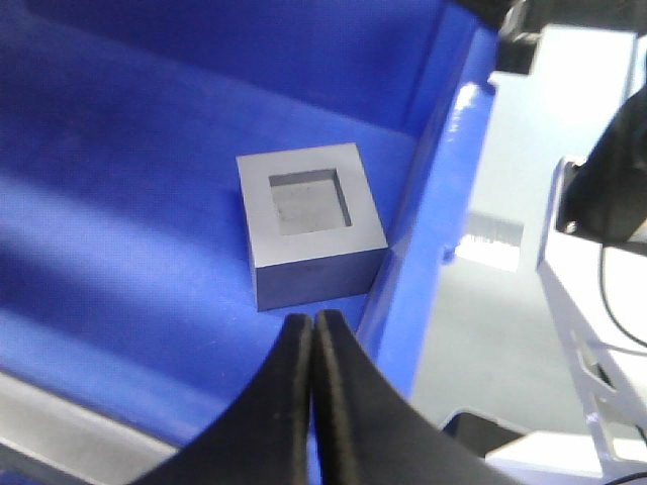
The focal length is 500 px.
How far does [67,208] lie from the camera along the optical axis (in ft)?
1.399

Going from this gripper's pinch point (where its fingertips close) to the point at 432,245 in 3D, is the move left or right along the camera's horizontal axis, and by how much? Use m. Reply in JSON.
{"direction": "right", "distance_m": 0.055}

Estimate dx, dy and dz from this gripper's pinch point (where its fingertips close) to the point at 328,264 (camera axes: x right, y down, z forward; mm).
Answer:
(10, 0, 221)

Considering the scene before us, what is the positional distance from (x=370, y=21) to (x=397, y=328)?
283 mm

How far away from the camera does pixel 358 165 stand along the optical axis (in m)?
0.373

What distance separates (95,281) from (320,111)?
26.1 centimetres

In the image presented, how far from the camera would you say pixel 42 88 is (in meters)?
0.500

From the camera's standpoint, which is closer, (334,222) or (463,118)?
(463,118)

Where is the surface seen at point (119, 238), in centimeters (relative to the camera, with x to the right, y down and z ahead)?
(-16.1, 1.5, 41.3)

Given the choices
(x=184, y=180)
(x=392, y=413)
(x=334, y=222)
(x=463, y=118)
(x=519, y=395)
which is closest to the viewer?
(x=392, y=413)

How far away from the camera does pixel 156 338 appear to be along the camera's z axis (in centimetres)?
37.1

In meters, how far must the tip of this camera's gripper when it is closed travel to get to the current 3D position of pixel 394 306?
0.102

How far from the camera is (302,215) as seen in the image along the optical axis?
0.365 metres

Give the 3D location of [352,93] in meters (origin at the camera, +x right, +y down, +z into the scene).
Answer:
(0.037, -0.121, 0.471)

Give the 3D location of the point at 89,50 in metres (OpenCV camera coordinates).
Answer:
(-0.238, -0.181, 0.530)

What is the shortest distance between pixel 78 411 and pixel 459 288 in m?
1.000

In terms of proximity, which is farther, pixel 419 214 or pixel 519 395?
pixel 519 395

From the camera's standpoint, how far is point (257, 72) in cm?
49.5

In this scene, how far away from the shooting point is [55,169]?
44.9cm

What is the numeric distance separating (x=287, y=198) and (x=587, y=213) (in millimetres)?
242

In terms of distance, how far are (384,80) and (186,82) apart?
206mm

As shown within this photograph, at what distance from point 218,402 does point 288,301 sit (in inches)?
3.43

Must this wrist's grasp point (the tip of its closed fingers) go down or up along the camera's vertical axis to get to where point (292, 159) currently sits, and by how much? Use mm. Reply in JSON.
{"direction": "up", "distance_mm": 76}

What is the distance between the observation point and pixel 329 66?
0.456m

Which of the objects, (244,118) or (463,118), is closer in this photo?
(463,118)

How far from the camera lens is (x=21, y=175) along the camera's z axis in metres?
0.444

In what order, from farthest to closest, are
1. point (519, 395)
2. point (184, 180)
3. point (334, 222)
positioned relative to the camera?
point (519, 395), point (184, 180), point (334, 222)
